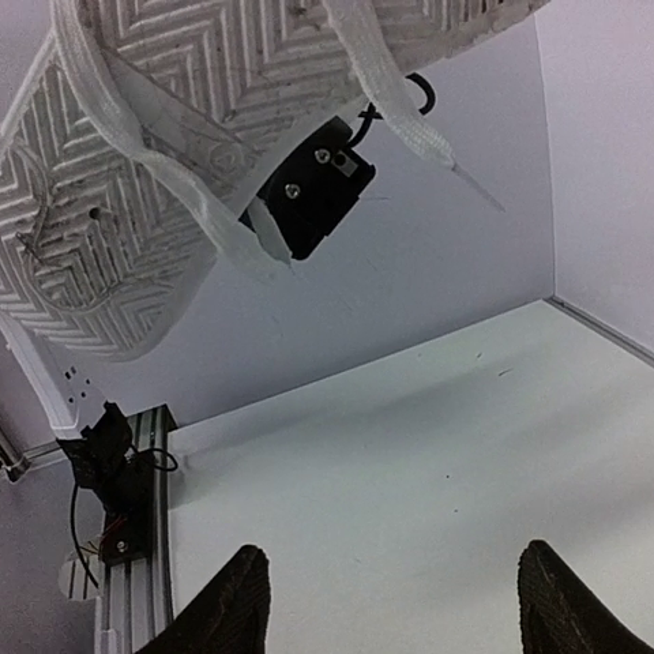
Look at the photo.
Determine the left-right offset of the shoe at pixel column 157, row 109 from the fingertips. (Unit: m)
0.056 to the left
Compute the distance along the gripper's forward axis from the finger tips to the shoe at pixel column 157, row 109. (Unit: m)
0.041
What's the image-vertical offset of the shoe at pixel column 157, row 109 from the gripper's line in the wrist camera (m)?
0.092 up
